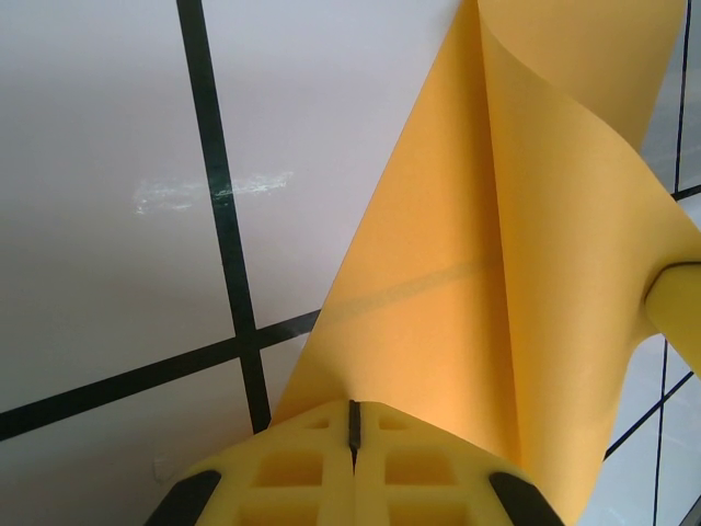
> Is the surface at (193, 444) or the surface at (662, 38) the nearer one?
The surface at (193, 444) sits closer.
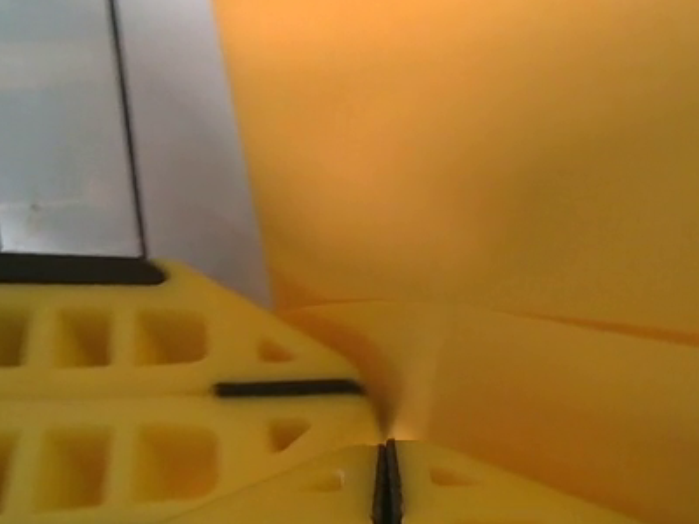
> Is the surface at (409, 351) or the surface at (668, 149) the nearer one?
The surface at (668, 149) sits closer.
